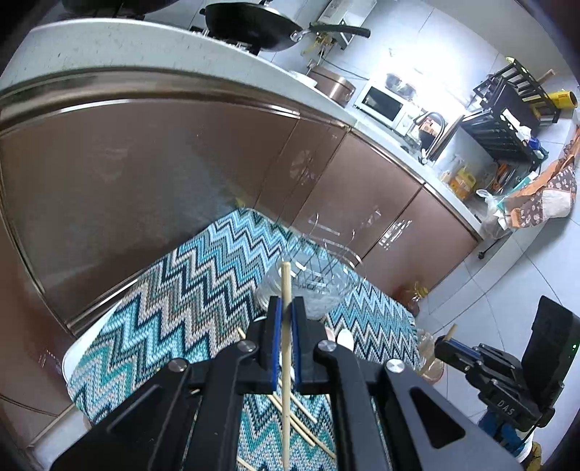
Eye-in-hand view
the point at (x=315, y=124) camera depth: 58.1cm
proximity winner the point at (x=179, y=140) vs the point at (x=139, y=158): the point at (x=139, y=158)
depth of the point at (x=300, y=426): 23.8cm
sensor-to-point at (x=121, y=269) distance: 28.4cm
